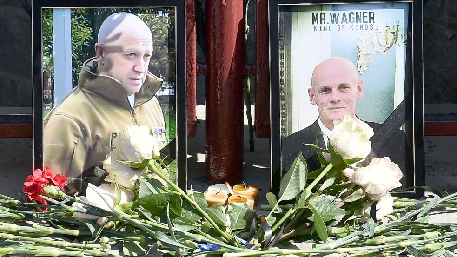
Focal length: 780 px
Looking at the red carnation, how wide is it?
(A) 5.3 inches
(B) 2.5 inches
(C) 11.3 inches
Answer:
B
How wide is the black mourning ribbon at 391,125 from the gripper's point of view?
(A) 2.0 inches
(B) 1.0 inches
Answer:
B
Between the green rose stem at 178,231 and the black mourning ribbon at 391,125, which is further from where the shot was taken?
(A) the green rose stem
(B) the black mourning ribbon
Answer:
B
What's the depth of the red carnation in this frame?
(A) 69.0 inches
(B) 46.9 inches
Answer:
B
